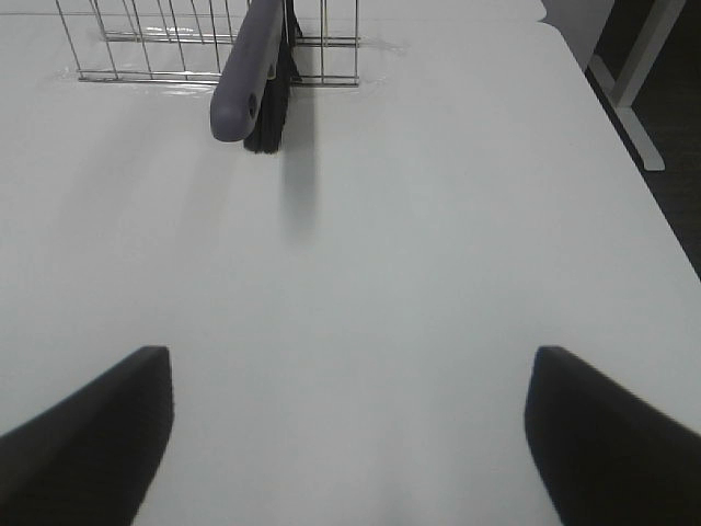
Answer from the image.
the brush at pixel 255,71 forward offset from the gripper tips along the gripper's pointing direction = 30 cm
left/right shift for the brush at pixel 255,71 = left: 6 cm
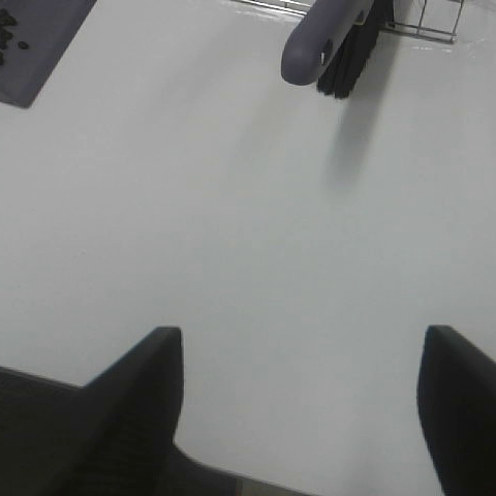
the brush at pixel 328,42 forward offset from the gripper tips along the gripper's pointing direction = 25 cm
left/right shift for the brush at pixel 328,42 = right: 2 cm
